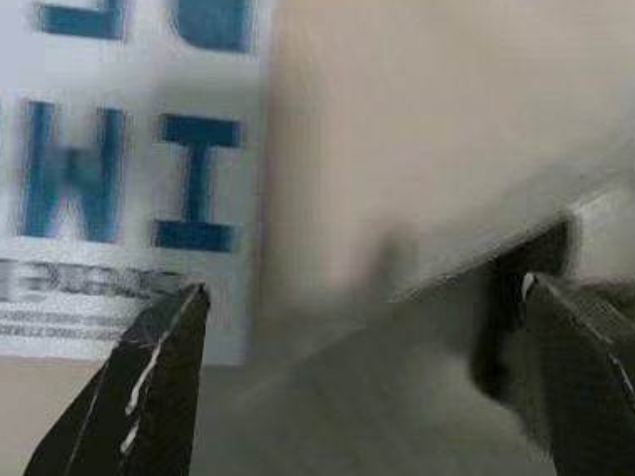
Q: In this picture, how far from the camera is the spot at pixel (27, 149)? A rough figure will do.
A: About 20 cm.
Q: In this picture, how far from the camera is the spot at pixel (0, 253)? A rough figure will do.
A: About 20 cm.
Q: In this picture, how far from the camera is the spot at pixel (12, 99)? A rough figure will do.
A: About 20 cm.
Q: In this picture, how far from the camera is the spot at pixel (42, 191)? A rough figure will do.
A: About 20 cm.
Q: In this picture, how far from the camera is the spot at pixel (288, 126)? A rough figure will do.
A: About 21 cm.
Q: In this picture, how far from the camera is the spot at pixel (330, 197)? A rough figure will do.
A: About 22 cm.
